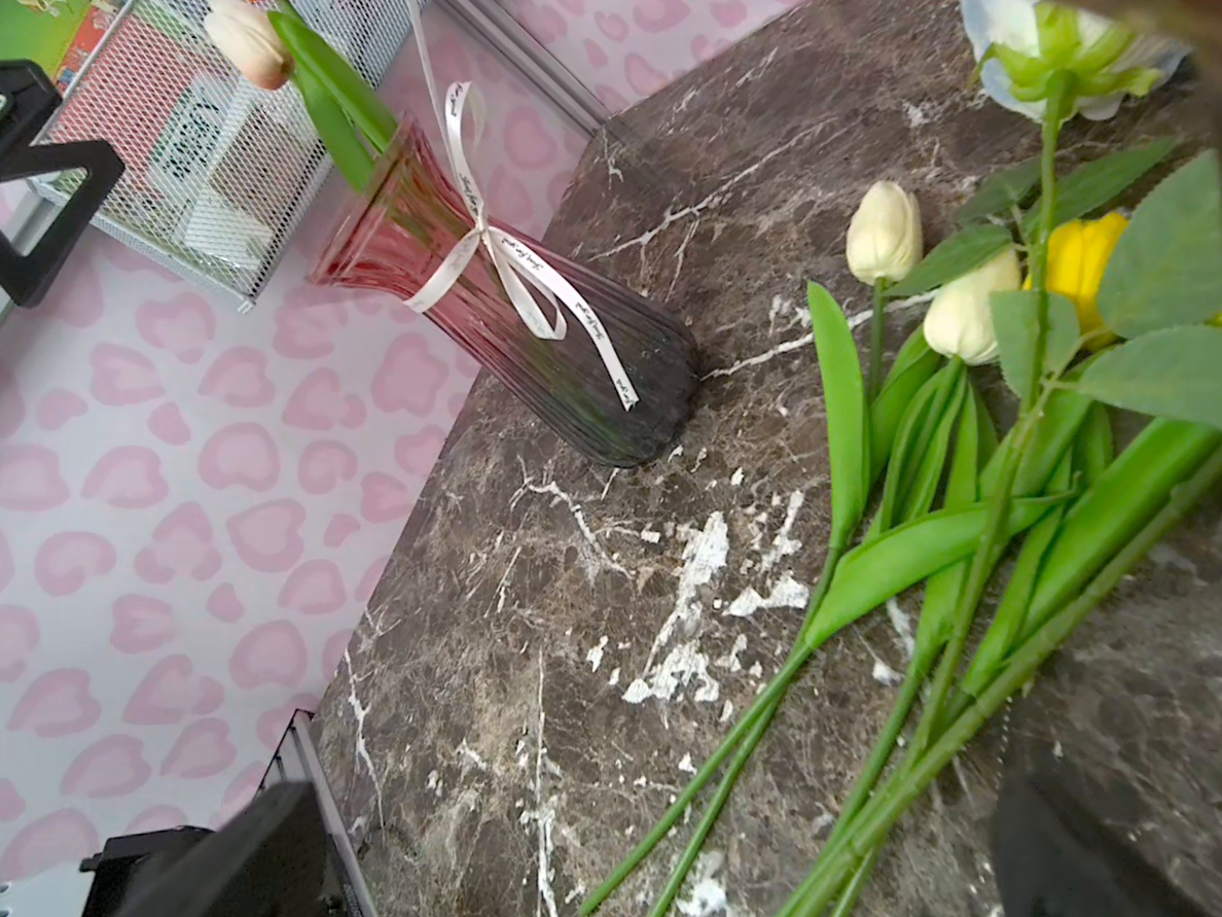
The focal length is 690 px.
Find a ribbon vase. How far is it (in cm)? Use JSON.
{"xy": [579, 346], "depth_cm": 38.6}
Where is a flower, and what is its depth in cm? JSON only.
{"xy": [888, 243], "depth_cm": 32.6}
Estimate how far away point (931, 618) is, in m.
0.251
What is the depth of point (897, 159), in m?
0.393
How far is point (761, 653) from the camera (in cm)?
31.2
